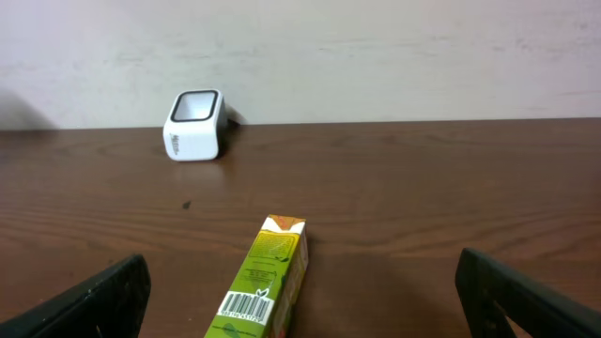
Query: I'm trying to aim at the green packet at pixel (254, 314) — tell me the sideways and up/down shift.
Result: 2.9 centimetres left, then 9.9 centimetres down.
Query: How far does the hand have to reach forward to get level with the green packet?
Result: 6.9 centimetres.
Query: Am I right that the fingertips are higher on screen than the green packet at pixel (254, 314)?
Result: Yes.
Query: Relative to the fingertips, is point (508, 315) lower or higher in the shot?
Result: Lower.
